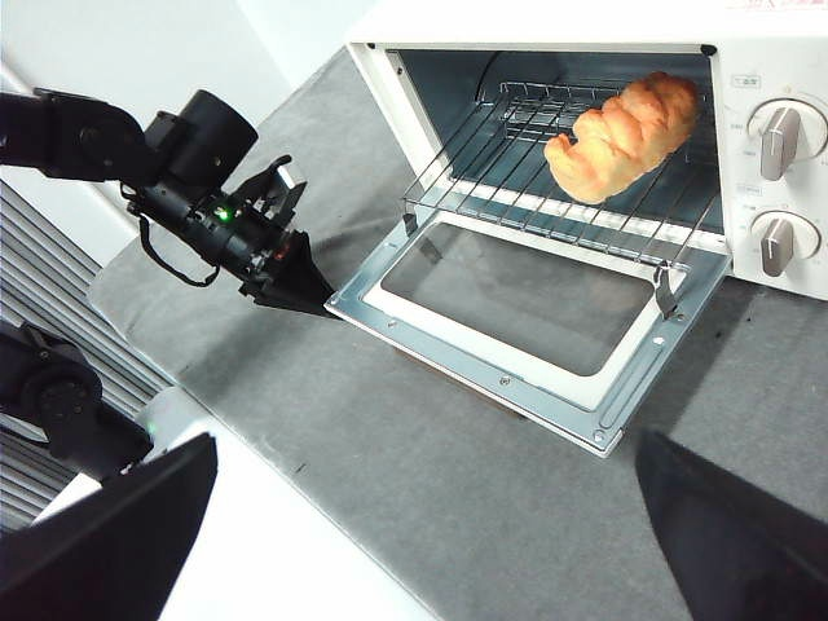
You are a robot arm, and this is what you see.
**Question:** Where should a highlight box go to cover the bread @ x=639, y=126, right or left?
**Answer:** Right.

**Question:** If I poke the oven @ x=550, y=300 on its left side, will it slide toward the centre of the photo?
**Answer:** No.

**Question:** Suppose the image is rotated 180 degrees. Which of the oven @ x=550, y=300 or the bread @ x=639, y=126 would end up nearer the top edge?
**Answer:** The oven.

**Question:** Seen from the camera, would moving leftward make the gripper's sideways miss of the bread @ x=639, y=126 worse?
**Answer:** Yes.

